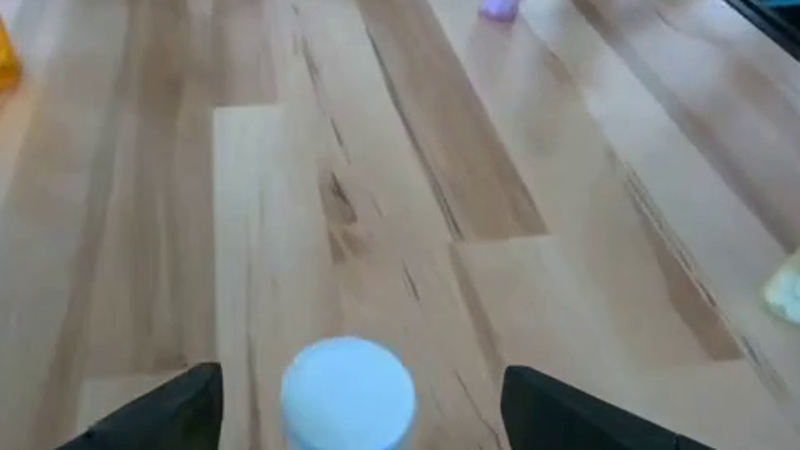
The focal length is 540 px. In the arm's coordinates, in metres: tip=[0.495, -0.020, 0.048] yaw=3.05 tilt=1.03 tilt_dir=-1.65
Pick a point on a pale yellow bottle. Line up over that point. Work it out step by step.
Pale yellow bottle: at (347, 430)
Going straight down, the gripper lands at: (375, 392)
Gap right in the image ≈ -0.006 m
Gap up in the image ≈ -0.010 m
Image right, in the arm's axes = (cos(yaw), sin(yaw)) = (cos(3.05), sin(3.05)) = (-0.996, 0.091)
Image up, in the arm's axes = (-sin(yaw), cos(yaw)) = (-0.091, -0.996)
Move = gap right × image right + gap up × image up = -0.006 × (-0.996, 0.091) + (-0.010) × (-0.091, -0.996) = (0.007, 0.009) m
Goal = tip + move = (0.495, -0.020) + (0.007, 0.009) = (0.502, -0.011) m
Distance to move = √(0.007² + 0.009²) = 0.011 m
Lined up already (within 0.02 m)? 0.011 < 0.02, so yes
